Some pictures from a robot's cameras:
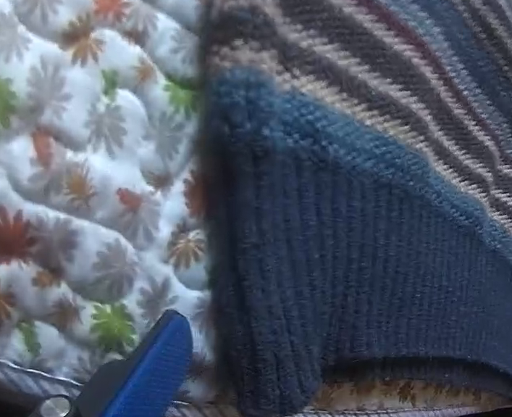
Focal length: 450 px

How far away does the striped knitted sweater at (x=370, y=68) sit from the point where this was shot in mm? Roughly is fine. The depth is 176 millimeters.
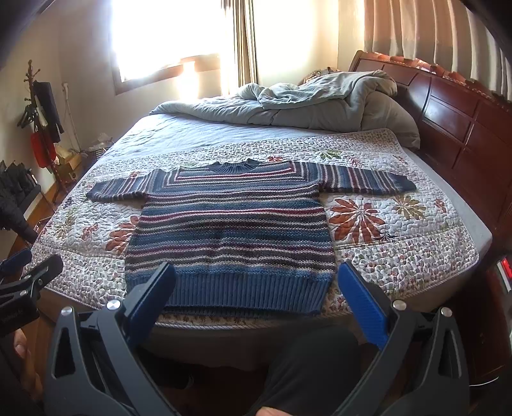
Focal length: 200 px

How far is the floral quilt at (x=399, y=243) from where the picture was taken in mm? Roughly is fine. Roughly 407 millimeters from the viewpoint.
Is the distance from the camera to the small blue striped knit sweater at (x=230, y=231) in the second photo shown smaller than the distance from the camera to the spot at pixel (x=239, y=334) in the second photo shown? nope
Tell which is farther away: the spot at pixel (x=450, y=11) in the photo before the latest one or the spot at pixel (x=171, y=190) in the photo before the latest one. The spot at pixel (x=450, y=11) in the photo before the latest one is more distant.
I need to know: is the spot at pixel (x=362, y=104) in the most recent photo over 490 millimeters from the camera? yep
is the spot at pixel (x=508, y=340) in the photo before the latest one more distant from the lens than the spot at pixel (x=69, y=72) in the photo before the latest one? yep
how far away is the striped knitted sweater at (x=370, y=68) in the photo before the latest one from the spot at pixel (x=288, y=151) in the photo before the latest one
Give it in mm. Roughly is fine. It's about 62 millimeters.
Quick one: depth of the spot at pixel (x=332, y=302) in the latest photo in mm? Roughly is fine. I'd estimate 327 millimeters.
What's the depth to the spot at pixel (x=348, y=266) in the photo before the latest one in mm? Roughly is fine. The depth is 166 millimeters.
